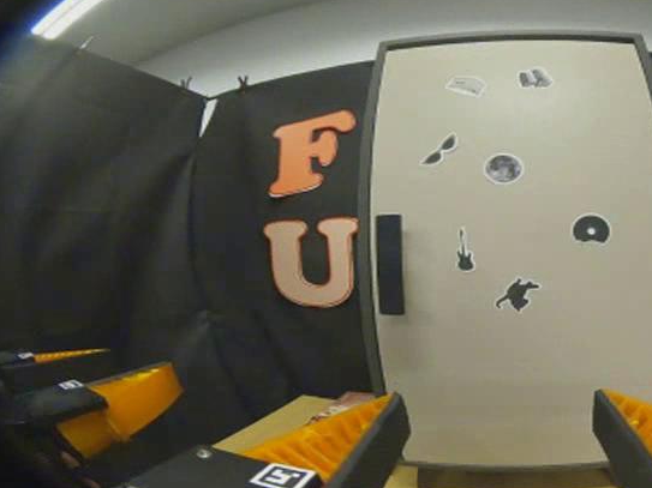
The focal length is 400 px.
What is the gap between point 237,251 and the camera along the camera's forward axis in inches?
46.37

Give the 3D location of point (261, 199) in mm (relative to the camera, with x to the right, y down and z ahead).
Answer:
(-206, -148, 1158)

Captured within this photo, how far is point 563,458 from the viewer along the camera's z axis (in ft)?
1.104

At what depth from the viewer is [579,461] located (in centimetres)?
32.7

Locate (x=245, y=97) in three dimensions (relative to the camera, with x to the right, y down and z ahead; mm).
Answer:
(-327, -549, 1232)

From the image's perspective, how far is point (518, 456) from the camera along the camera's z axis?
0.364m

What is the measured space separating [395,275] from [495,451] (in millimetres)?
282

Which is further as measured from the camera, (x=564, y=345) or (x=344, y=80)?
(x=344, y=80)

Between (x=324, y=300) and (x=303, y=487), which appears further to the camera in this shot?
(x=324, y=300)

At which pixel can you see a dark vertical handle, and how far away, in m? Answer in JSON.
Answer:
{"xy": [389, 264], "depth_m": 0.435}

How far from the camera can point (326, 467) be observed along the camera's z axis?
9.4 centimetres

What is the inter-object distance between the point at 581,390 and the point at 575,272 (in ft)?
0.535

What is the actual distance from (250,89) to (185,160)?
1.134 feet

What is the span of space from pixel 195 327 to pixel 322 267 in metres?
0.477

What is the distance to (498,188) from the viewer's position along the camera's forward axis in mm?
393

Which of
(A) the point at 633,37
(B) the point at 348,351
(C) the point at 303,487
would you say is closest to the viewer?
(C) the point at 303,487

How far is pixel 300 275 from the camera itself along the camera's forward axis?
1.106 meters

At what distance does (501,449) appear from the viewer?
37.4 centimetres
